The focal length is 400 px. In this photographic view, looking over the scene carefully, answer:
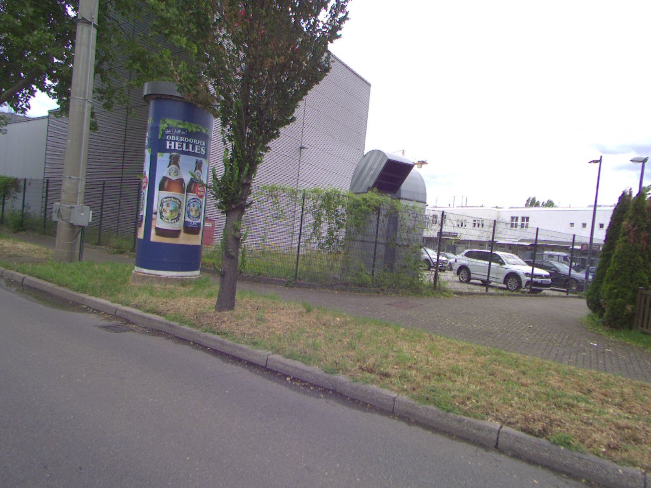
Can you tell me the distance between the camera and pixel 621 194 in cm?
1012

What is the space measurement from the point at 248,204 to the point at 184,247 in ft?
9.94

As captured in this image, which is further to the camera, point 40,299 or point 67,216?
point 67,216

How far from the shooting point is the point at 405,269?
491 inches

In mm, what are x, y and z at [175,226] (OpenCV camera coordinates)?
(-3193, -347, 8845)

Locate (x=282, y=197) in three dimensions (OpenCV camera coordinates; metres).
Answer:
(-1.21, -1.29, 11.71)

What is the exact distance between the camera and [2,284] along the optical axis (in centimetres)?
898

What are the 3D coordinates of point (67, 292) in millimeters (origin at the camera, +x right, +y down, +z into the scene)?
(-4933, 908, 8047)

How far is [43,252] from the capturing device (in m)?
13.5

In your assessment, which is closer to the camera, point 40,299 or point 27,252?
point 40,299

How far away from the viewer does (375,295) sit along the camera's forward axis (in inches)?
446

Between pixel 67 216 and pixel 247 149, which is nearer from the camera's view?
pixel 247 149

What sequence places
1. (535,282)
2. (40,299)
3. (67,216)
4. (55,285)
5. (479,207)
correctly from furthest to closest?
1. (479,207)
2. (535,282)
3. (67,216)
4. (40,299)
5. (55,285)

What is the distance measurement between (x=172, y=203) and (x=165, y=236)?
2.24 ft

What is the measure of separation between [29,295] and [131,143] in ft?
44.8

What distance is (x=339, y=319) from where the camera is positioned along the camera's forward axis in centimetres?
715

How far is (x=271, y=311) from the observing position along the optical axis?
724cm

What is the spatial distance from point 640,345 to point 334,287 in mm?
7295

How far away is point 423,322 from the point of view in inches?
326

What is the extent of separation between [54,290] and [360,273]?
7.24 meters

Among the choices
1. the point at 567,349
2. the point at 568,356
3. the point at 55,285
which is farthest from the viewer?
the point at 55,285

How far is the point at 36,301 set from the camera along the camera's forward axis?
29.9ft

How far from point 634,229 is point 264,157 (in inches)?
347
